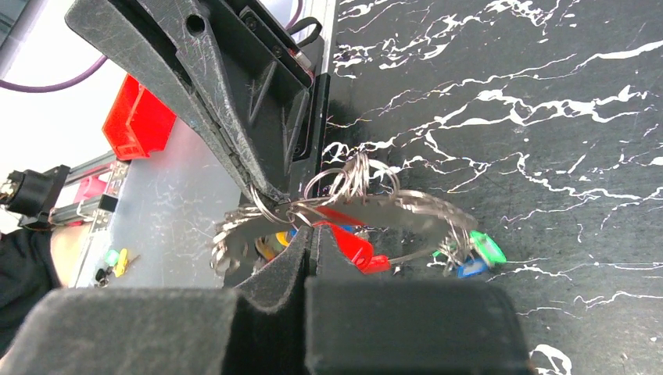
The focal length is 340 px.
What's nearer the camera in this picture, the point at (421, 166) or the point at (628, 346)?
the point at (628, 346)
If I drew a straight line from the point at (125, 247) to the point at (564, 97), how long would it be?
0.661 m
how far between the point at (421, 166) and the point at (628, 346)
0.191 m
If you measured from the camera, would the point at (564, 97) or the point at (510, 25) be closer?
the point at (564, 97)
